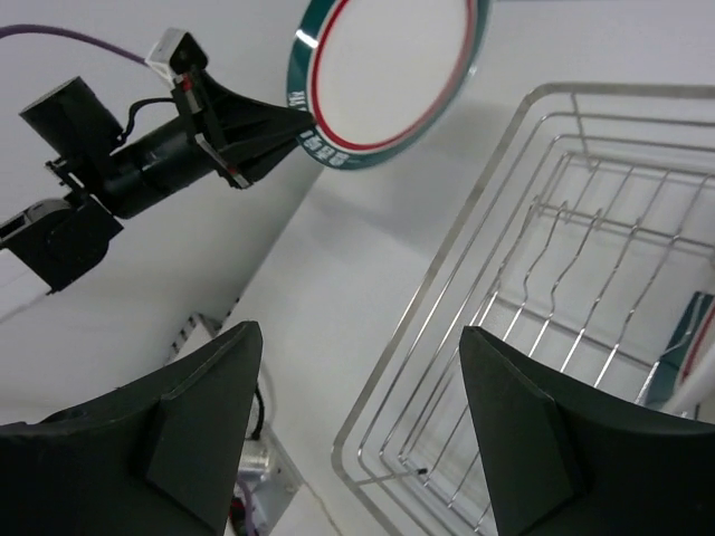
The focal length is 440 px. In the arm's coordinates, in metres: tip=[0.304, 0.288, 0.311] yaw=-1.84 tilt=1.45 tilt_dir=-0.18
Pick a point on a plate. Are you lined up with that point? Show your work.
Plate: pixel (378, 67)
Spot straight below the gripper: (589, 457)
Offset right in the picture ≈ -0.033 m
Offset up in the picture ≈ 0.273 m
Picture right, in the arm's axes = (cos(yaw), sin(yaw)) = (cos(-1.84), sin(-1.84)) = (-0.266, -0.964)
Picture up, in the arm's axes = (-sin(yaw), cos(yaw)) = (0.964, -0.266)
Move = offset right * picture right + offset up * picture up = -0.033 * (-0.266, -0.964) + 0.273 * (0.964, -0.266) = (0.272, -0.041) m
New position = tip + move = (0.304, 0.288) + (0.272, -0.041) = (0.576, 0.247) m
Distance to move = sqrt(0.272^2 + (-0.041)^2) = 0.275 m
Lined up (within 0.02 m)? 0.275 >= 0.02, so no
